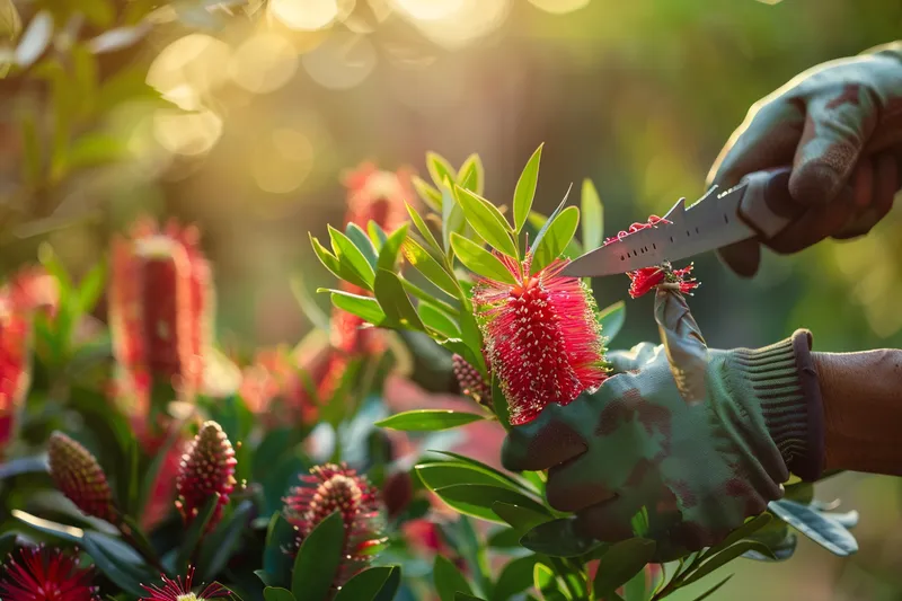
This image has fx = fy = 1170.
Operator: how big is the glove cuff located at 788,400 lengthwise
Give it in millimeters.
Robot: 81
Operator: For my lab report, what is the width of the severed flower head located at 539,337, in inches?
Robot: 2.5
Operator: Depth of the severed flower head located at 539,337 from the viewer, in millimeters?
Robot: 651
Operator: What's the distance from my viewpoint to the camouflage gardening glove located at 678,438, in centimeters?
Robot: 65.1
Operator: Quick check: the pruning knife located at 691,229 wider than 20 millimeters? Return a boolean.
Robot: True
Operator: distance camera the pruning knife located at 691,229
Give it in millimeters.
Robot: 655
